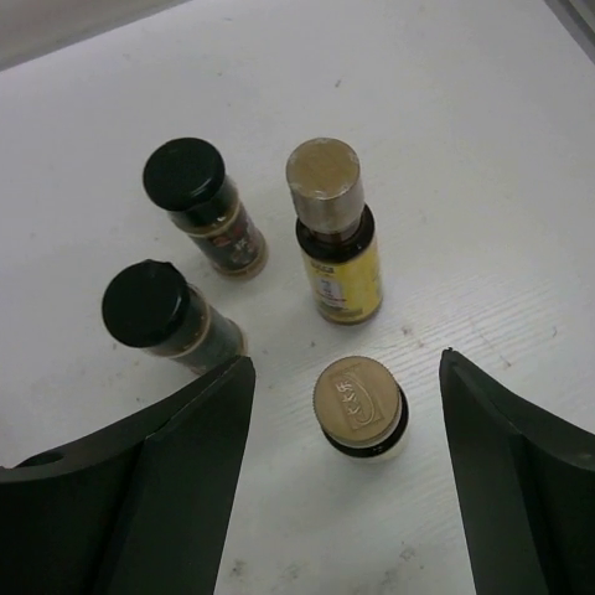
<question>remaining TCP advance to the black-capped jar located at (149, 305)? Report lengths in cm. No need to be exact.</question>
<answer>6 cm.</answer>
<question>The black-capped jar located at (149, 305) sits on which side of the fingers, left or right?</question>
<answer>Left.</answer>
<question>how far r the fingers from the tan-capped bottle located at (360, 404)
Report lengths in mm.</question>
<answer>15 mm.</answer>
